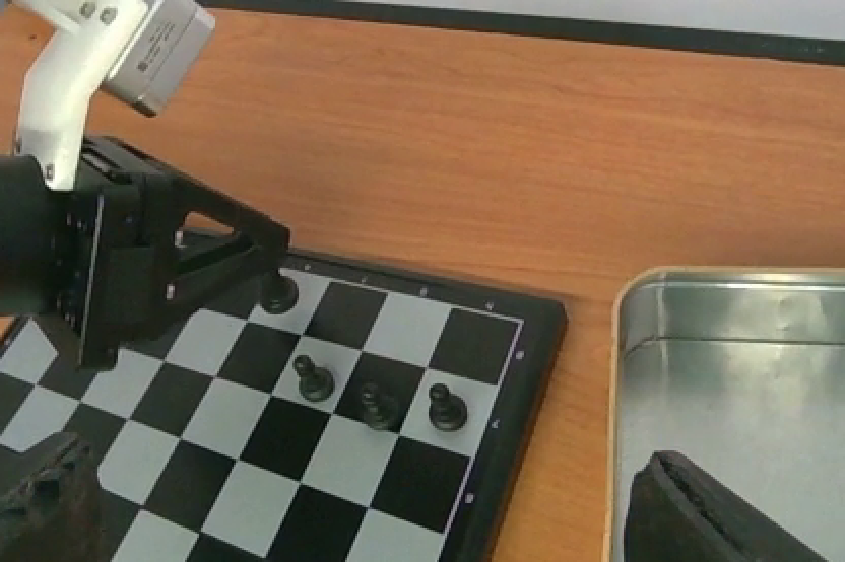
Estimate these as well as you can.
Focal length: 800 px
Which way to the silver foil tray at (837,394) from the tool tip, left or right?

From what I can see, right.

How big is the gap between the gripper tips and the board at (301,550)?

About 232 millimetres straight-line.

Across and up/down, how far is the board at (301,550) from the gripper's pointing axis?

To line the gripper up with the board at (301,550) in its own frame, it should move 26 millimetres to the left and 185 millimetres down.

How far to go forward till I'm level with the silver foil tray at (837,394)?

Roughly 165 millimetres ahead of the tips.

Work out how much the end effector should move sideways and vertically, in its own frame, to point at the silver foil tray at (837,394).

Go 178 millimetres to the right and 129 millimetres down.

